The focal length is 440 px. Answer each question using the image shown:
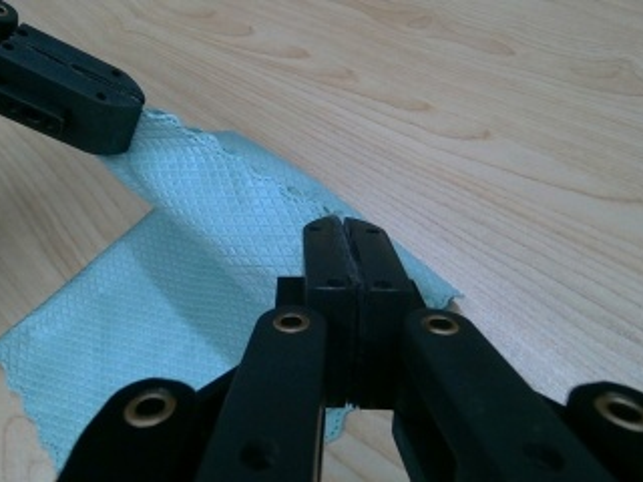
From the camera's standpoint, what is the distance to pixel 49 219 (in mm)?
217

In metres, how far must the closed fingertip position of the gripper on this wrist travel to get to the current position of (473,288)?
0.074

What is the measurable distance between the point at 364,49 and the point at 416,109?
0.060 metres

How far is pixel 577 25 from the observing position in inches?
9.28

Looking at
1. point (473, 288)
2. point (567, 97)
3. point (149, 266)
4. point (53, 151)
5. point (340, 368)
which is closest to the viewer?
point (340, 368)

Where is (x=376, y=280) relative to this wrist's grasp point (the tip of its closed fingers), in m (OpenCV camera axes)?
(0.006, 0.001, -0.033)

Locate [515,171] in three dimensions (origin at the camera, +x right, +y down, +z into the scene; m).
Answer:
(0.083, -0.030, 0.190)

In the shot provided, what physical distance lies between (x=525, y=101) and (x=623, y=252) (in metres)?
0.086

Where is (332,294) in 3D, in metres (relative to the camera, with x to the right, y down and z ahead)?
(0.002, 0.009, 0.076)

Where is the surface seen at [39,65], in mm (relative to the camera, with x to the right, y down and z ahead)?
(-80, -50, 120)

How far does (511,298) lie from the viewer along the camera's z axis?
160 mm

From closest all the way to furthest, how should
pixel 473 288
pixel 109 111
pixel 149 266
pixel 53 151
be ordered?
pixel 109 111
pixel 473 288
pixel 149 266
pixel 53 151

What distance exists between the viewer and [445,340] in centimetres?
6.8

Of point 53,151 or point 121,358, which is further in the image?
point 53,151

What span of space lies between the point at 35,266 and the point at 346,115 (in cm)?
16.9

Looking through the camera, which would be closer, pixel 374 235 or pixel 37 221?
pixel 374 235

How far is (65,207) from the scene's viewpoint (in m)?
0.220

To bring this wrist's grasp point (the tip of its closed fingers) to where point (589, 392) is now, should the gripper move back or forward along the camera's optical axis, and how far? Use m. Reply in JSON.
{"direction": "back", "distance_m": 0.054}

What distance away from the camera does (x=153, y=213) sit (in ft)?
0.648

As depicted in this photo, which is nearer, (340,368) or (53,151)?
(340,368)

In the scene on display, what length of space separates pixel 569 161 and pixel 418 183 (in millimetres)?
64

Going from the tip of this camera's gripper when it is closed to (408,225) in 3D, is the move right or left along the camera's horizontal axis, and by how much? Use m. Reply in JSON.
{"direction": "right", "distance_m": 0.032}

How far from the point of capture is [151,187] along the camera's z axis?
142 millimetres

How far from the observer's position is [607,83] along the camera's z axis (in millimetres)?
210

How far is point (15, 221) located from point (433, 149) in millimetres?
214

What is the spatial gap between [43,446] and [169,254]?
85 millimetres

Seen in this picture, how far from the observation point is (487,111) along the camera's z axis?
0.212m
